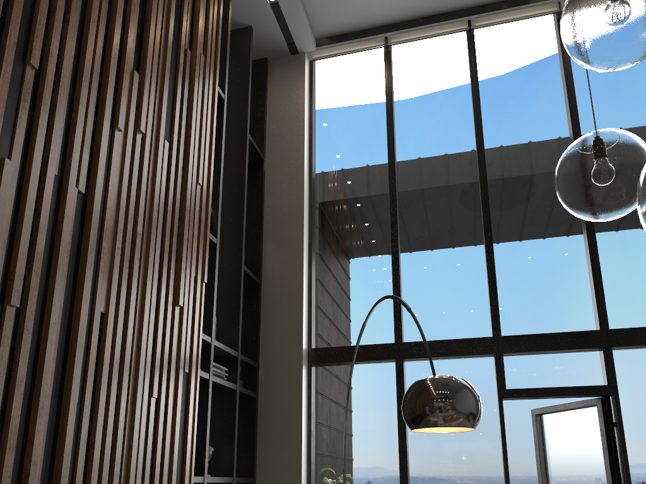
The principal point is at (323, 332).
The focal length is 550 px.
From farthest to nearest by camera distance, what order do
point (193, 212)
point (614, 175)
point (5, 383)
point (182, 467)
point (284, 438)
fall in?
point (284, 438), point (193, 212), point (182, 467), point (5, 383), point (614, 175)

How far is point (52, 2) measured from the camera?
8.24ft

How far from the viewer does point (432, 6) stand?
18.4 feet

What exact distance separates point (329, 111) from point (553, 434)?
4.00m

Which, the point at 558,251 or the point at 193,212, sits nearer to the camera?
the point at 193,212

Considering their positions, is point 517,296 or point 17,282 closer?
point 17,282

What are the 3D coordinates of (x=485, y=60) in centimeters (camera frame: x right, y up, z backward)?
(166, 278, -564)

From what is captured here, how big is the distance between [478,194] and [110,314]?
3817mm

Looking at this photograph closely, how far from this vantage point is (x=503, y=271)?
5.03 meters

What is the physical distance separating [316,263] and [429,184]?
1.36 metres

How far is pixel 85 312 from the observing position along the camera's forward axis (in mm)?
2527

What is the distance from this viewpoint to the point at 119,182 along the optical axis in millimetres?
2900

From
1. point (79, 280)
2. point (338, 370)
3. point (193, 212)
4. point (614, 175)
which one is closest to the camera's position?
point (614, 175)

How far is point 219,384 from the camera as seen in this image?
4.34m

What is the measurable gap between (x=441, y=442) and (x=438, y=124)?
125 inches

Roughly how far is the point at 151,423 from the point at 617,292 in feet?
13.0

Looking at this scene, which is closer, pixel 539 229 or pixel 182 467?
pixel 182 467

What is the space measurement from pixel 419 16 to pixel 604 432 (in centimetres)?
446

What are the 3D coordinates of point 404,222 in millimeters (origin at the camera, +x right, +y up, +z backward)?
(800, 1076, -5410)

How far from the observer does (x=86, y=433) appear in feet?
8.26

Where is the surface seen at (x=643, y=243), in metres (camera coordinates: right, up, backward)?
(2.78, 0.77, -4.78)

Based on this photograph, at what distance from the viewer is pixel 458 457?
4.73 meters

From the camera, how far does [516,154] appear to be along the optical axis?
17.4ft
